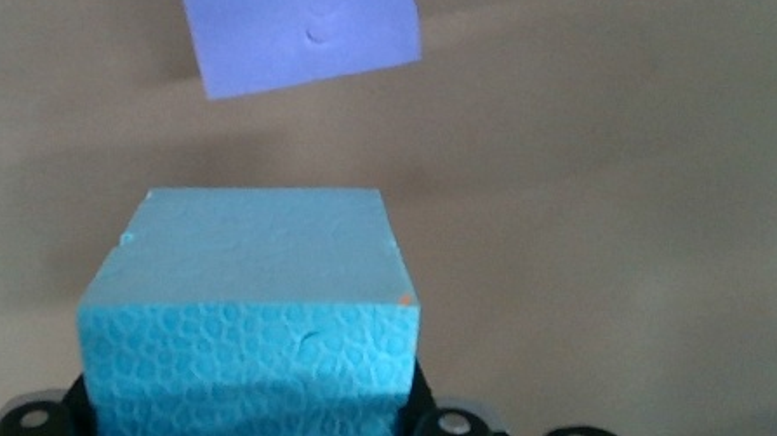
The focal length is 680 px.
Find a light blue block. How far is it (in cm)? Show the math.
Pixel: (249, 320)
Opposite edges: (82, 360), (412, 360)
Size in the image = 412 - 82 = 330 px
Actual size ≈ 5.7 cm
Distance = focal length * actual size / size in the image = 680 * 5.7 / 330 = 11.7 cm
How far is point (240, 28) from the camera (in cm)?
18.0
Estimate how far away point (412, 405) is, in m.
0.123
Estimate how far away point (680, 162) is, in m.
0.293
